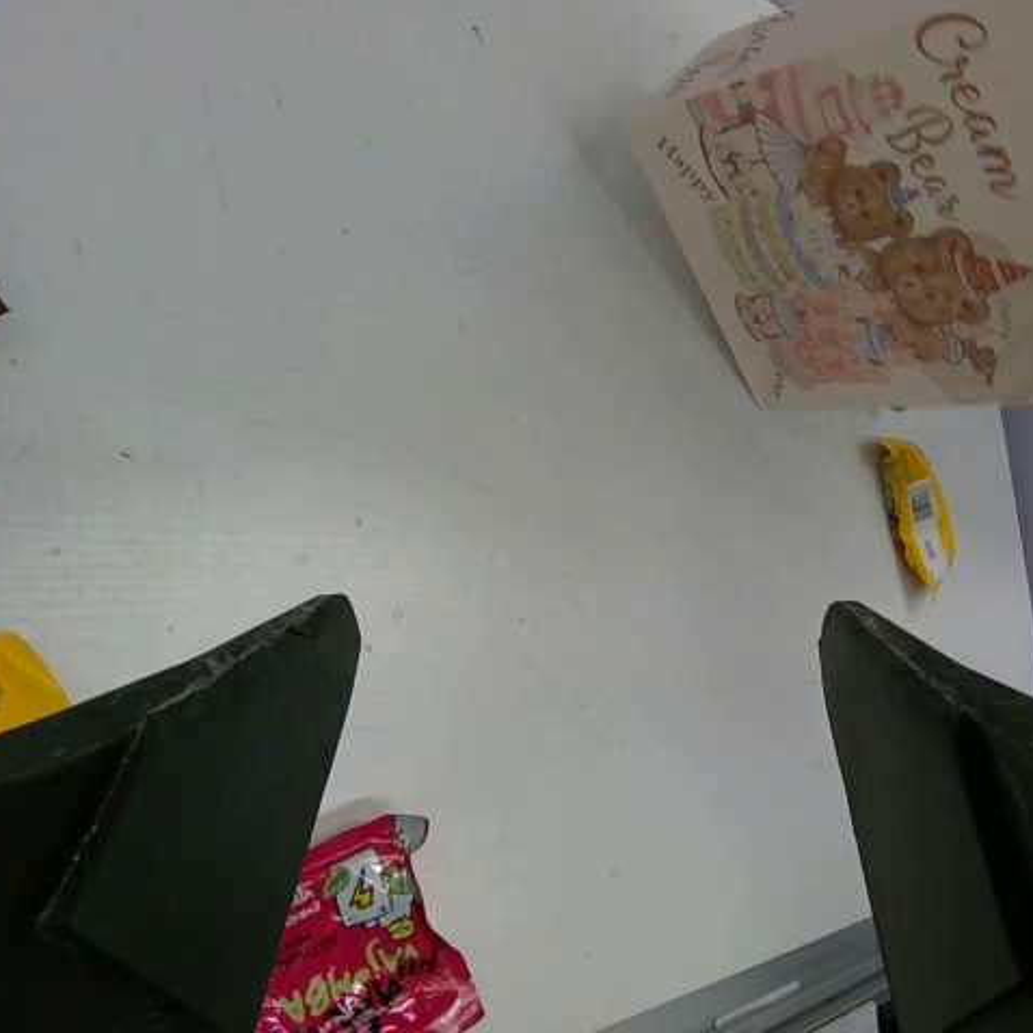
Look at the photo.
Q1. Okay, and how long is the yellow packet located at (917, 504)?
A1. 118 millimetres.

Q2. narrower than 60 millimetres, the yellow packet located at (917, 504)? Write 1 for yes and 0 for no.
A2. 1

Q3. Which is nearest the camera out of the yellow packet located at (917, 504) and the chip bag located at (364, 967)?
A3. The chip bag.

